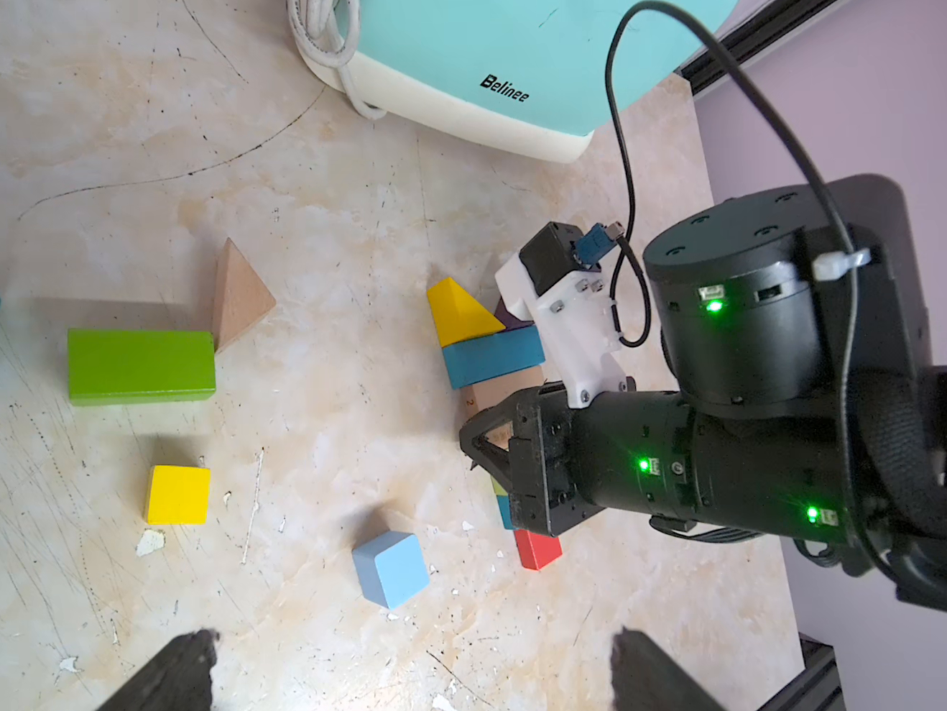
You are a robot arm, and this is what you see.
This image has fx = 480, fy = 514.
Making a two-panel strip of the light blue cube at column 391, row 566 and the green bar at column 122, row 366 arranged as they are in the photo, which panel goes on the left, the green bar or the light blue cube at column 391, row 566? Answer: The green bar.
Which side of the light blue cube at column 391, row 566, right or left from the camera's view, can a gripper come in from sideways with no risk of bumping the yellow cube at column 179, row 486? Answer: Right.
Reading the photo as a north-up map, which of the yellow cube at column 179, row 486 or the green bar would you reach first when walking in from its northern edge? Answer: The green bar.
